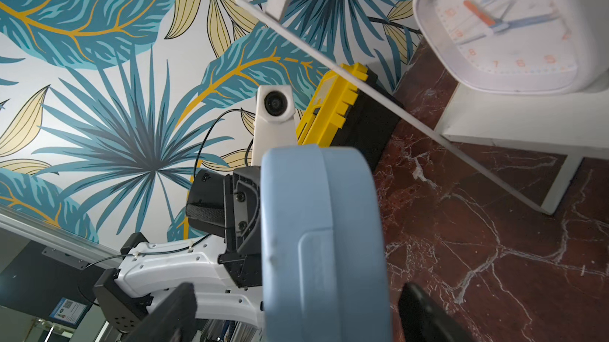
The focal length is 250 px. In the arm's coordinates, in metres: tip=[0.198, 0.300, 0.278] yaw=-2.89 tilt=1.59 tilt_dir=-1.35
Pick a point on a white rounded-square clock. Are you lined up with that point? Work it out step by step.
White rounded-square clock: at (502, 20)
Where the gripper would land if it went straight down: below the picture
Gap right in the picture ≈ 0.140 m
Gap up in the picture ≈ 0.092 m
Picture right, in the arm's axes = (cos(yaw), sin(yaw)) = (cos(-2.89), sin(-2.89)) = (-0.969, -0.249)
Picture up, in the arm's axes = (-sin(yaw), cos(yaw)) = (0.249, -0.969)
Move = gap right × picture right + gap up × picture up = 0.140 × (-0.969, -0.249) + 0.092 × (0.249, -0.969) = (-0.113, -0.124) m
New position = tip + move = (0.198, 0.300) + (-0.113, -0.124) = (0.085, 0.176) m
Distance to move = √((-0.113)² + (-0.124)²) = 0.168 m
Lined up (within 0.02 m)? 0.168 ≥ 0.02, so no
